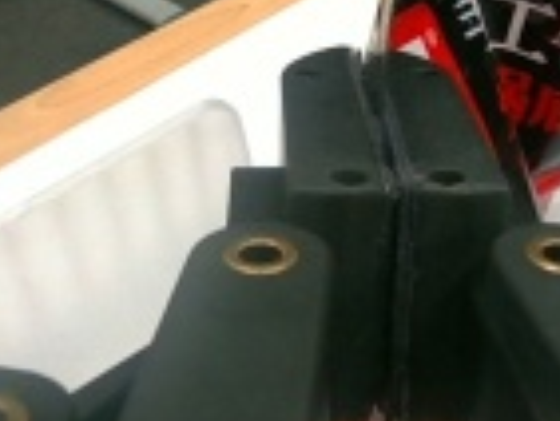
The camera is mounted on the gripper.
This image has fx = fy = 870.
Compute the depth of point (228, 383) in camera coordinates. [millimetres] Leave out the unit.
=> 63
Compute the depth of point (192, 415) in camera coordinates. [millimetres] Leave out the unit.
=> 59
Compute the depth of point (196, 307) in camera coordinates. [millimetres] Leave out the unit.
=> 71
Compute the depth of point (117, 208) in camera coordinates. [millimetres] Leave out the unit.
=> 238
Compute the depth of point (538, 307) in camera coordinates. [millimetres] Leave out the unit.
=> 69
